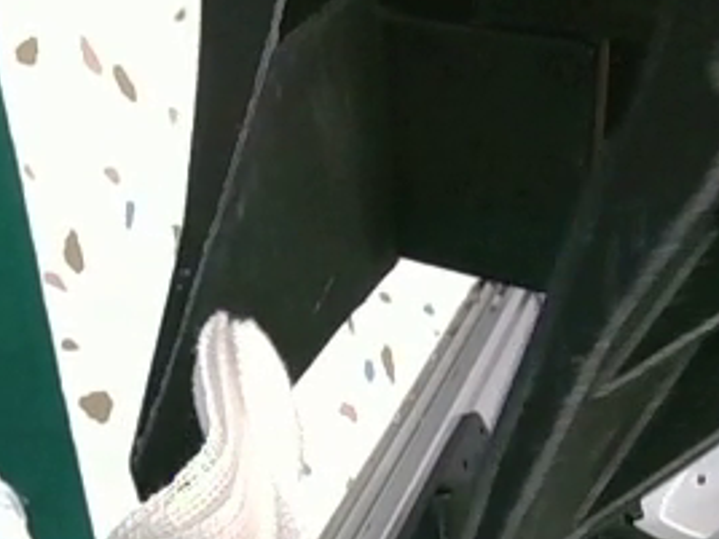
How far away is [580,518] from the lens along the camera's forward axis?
15.1 centimetres

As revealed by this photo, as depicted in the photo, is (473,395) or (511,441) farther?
(473,395)

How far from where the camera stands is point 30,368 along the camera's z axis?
0.416 m

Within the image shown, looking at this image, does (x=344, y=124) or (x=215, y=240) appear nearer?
(x=215, y=240)

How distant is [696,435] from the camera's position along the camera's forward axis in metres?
0.160

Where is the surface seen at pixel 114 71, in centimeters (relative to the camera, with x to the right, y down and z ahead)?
(-12.1, -9.6, 52.2)

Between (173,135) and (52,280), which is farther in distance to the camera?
(173,135)

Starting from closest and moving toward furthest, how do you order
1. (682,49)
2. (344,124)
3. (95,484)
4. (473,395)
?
1. (682,49)
2. (344,124)
3. (95,484)
4. (473,395)

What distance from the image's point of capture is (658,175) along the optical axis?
5.08 inches

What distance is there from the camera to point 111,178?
0.496m

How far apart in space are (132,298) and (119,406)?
0.178ft

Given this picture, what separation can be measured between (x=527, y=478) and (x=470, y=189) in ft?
0.248

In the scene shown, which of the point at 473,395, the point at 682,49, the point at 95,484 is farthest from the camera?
the point at 473,395

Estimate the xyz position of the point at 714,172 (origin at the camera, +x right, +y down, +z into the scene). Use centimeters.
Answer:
(4.1, -1.1, 12.6)

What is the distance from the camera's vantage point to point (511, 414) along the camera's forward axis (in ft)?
0.435

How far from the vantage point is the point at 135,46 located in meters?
0.543

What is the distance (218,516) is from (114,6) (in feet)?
1.524

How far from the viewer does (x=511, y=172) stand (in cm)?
18.7

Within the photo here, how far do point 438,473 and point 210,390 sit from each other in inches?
22.11

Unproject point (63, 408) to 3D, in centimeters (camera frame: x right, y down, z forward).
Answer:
(-12.3, 5.8, 42.4)

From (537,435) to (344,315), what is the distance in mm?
72

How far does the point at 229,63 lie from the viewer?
0.536 feet
